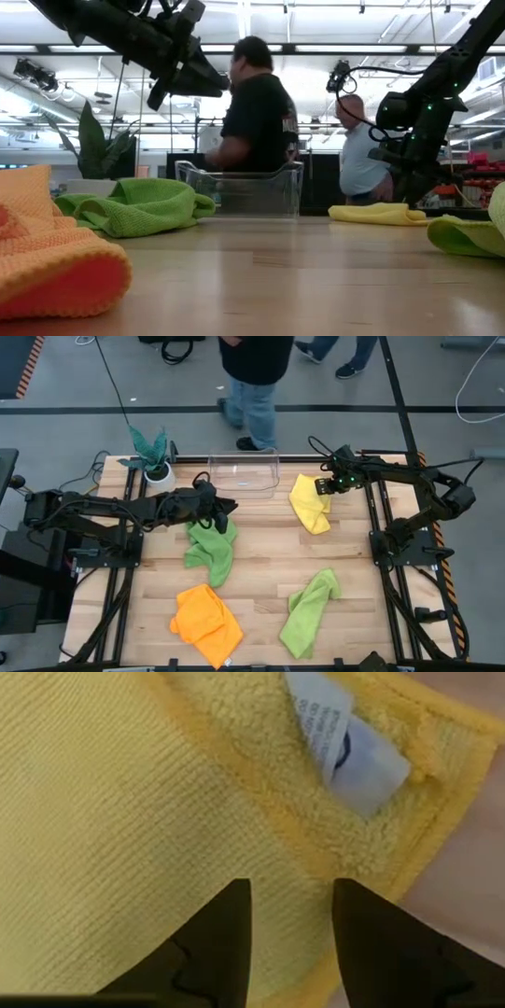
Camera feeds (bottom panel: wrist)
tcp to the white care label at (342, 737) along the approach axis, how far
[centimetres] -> 1.5 centimetres
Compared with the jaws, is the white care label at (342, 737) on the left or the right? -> right
